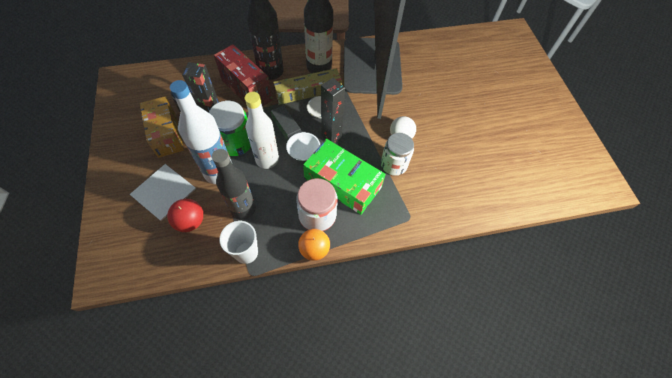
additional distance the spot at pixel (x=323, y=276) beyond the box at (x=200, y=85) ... 79.9 centimeters.
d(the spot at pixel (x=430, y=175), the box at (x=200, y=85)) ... 59.7 centimeters.
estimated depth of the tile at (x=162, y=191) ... 92.5 centimeters.
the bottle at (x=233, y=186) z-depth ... 77.1 centimeters.
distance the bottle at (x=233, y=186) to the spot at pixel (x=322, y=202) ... 18.4 centimeters.
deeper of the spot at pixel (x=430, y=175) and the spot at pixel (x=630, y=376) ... The spot at pixel (x=630, y=376).
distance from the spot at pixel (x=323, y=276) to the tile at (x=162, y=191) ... 92.3 centimeters.
